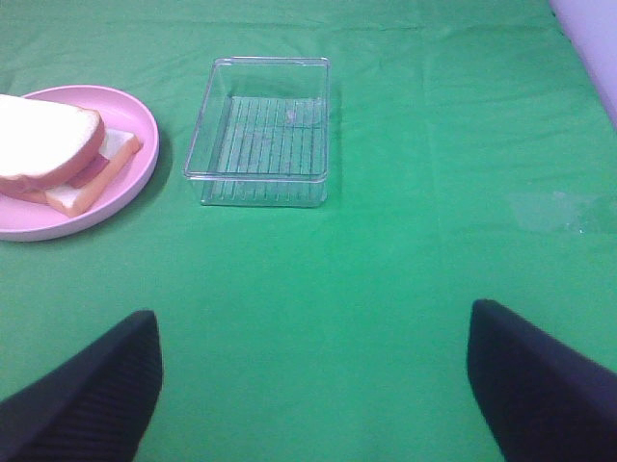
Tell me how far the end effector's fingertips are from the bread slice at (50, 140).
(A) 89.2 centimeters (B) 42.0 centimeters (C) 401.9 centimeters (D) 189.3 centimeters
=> (B) 42.0 centimeters
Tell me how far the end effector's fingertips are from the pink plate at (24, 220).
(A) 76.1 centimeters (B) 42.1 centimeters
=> (B) 42.1 centimeters
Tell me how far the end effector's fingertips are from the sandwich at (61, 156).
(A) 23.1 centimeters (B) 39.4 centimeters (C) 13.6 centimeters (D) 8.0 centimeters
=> (B) 39.4 centimeters
